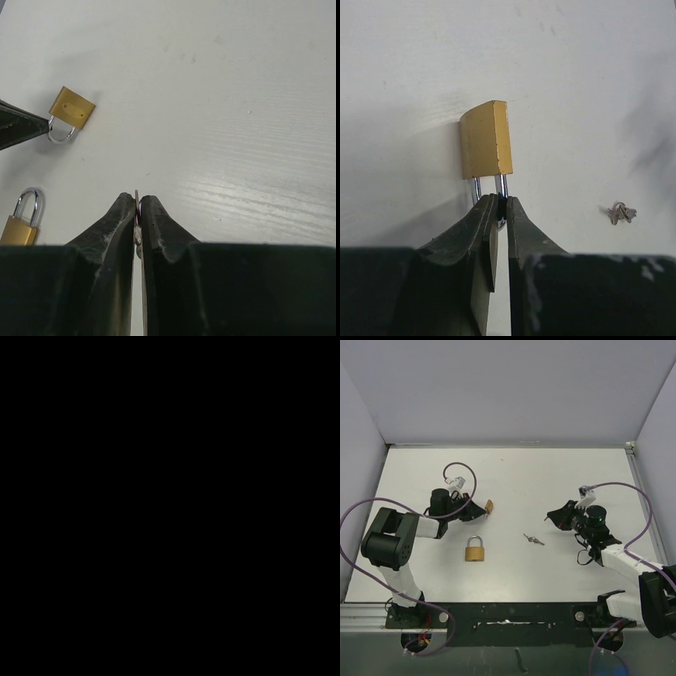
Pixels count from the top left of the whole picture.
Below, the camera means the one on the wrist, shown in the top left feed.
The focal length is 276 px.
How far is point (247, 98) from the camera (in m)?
0.250
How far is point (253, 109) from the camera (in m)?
0.244
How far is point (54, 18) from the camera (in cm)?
52.0
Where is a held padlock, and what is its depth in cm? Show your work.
Position in the image: (71, 109)
Edge pixels: (50, 109), (82, 127)
Size in the image = √((82 − 50)² + (127 − 109)²) = 37 px
Physical size ≈ 4.6 cm
Depth = focal length × physical size / size in the image = 276 × 4.6 / 37 = 34.3 cm
